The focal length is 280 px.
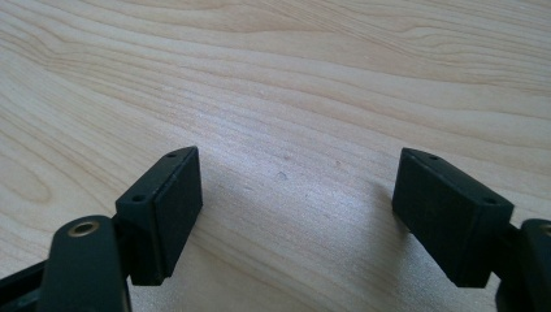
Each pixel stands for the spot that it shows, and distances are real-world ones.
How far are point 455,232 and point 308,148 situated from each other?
3.30 inches

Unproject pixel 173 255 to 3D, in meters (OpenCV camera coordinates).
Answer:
(-0.028, 0.027, 0.078)

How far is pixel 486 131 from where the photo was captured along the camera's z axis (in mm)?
150

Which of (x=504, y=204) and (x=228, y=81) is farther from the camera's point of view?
(x=228, y=81)

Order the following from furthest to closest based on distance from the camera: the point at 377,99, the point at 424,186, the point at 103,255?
the point at 377,99, the point at 424,186, the point at 103,255

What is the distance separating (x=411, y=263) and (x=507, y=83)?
123 mm

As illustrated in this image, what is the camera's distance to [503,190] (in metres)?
0.136

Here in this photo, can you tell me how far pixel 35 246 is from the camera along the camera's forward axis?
0.131m

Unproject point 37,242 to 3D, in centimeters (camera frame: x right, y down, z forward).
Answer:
(-11.1, 4.1, 13.1)

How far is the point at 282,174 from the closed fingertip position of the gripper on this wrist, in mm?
31

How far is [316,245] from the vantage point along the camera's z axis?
0.422ft

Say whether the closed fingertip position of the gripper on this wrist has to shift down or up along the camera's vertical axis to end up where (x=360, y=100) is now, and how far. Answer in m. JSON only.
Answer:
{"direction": "up", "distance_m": 0.038}

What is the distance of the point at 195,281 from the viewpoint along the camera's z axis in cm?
12.3

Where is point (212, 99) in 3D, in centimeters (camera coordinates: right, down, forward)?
(-3.6, -3.2, 16.2)

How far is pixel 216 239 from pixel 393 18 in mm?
178

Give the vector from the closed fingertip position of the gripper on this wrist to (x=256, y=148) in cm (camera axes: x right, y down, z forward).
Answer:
(-1.8, -1.0, 3.7)

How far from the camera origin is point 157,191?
7.2 centimetres

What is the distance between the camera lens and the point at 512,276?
0.065 m

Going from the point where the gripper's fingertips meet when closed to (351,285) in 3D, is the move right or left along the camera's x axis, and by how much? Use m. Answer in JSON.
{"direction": "right", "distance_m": 0.024}

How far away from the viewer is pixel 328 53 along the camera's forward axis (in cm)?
17.6

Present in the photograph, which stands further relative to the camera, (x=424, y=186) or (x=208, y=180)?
(x=208, y=180)

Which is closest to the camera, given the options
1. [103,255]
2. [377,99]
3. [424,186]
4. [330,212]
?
[103,255]

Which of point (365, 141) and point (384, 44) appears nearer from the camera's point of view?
point (365, 141)

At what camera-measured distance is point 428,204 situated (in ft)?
0.276

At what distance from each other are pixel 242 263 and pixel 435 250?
0.258ft

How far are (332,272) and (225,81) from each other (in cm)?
11.8

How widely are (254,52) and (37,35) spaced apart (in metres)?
0.148
